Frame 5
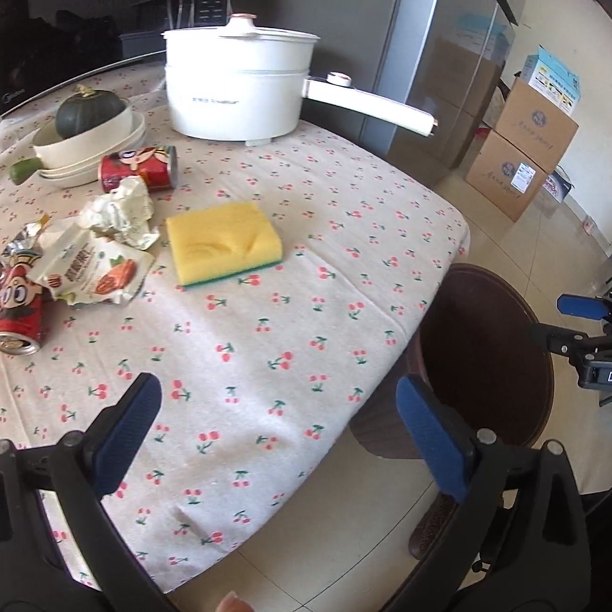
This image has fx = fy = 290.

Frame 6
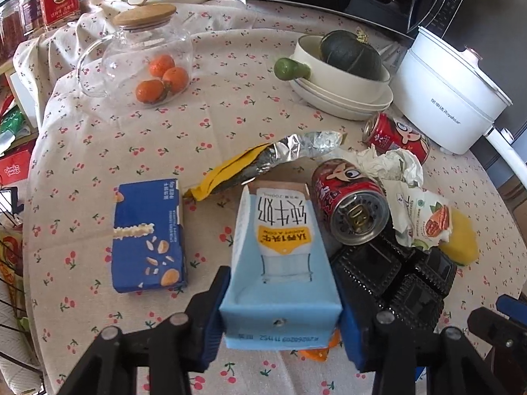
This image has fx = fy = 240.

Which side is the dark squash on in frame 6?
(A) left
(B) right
(B)
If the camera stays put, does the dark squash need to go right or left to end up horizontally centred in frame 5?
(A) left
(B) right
(B)
